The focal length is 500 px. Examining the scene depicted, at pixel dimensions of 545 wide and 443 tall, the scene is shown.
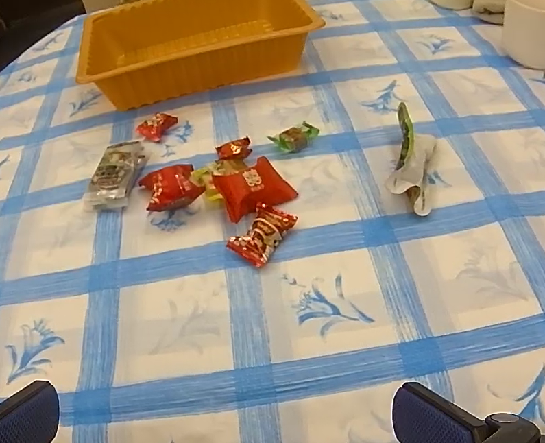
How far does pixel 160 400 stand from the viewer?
1.052ft

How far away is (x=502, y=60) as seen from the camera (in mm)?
576

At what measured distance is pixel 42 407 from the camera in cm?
11.0

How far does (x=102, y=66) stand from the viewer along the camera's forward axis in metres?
0.600

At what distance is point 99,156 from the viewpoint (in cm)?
52.2

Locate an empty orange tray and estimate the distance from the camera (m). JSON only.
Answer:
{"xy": [118, 33], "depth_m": 0.665}

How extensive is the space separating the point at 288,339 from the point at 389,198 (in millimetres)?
158

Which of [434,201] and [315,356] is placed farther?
[434,201]

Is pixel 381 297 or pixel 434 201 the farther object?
pixel 434 201

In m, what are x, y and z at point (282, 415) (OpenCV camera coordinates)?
(0.008, 0.122, 0.307)

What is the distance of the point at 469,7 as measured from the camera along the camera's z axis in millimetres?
690

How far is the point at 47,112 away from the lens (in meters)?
0.606

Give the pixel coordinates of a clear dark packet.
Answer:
[114, 175]

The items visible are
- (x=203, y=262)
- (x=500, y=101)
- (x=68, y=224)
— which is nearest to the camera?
(x=203, y=262)

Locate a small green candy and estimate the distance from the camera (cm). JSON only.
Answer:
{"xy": [294, 137], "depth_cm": 47.8}

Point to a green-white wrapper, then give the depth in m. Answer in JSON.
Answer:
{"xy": [413, 166], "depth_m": 0.416}

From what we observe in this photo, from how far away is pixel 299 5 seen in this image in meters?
0.579

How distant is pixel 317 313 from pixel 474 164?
0.215 m

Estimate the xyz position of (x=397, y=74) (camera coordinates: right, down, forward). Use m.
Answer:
(0.145, -0.170, 0.565)

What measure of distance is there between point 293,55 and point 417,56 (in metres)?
0.157

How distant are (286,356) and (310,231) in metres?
0.113
